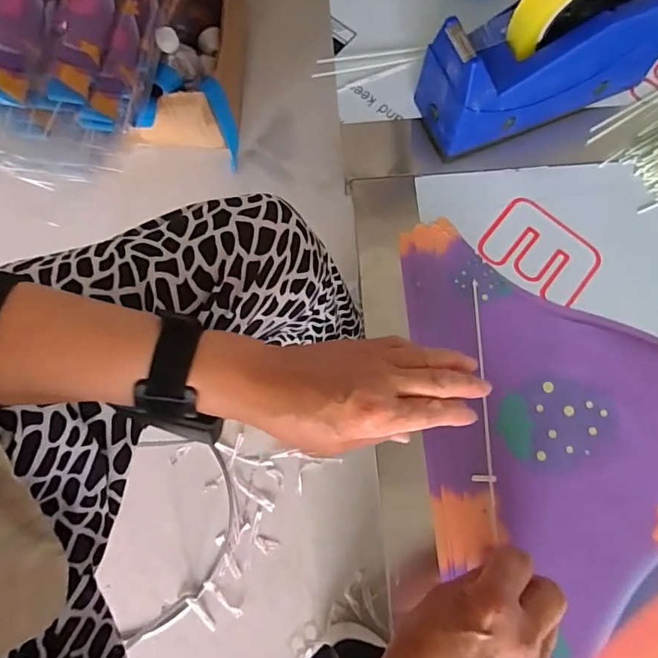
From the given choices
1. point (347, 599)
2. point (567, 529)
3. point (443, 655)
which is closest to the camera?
point (443, 655)

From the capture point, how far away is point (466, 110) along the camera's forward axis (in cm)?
35.3

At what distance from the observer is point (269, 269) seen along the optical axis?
0.382 metres

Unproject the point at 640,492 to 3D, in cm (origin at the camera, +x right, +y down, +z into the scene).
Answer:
(23.6, 12.3, 34.2)

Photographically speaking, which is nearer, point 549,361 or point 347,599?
point 549,361

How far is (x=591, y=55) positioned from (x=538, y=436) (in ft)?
0.979

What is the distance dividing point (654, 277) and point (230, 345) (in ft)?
1.146

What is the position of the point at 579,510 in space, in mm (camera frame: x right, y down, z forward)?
(188, 135, 342)

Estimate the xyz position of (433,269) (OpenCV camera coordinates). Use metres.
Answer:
(0.090, -0.051, 0.391)

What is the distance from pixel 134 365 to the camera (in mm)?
291

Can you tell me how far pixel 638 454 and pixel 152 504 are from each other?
2.383 feet

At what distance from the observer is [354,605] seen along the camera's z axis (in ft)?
2.438

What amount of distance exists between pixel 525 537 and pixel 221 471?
57.6cm

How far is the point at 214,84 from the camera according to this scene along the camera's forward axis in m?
0.790

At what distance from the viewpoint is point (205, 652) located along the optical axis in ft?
2.416

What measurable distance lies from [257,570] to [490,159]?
0.695 metres

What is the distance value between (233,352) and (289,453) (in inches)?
21.32

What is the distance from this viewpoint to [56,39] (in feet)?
2.097

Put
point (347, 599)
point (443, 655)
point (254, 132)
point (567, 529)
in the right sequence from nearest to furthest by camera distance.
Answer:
point (443, 655), point (567, 529), point (347, 599), point (254, 132)

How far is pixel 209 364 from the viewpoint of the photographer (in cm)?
29.4

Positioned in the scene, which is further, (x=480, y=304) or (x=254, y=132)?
(x=254, y=132)

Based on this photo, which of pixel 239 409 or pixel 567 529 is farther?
pixel 567 529

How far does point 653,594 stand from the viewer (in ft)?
1.073
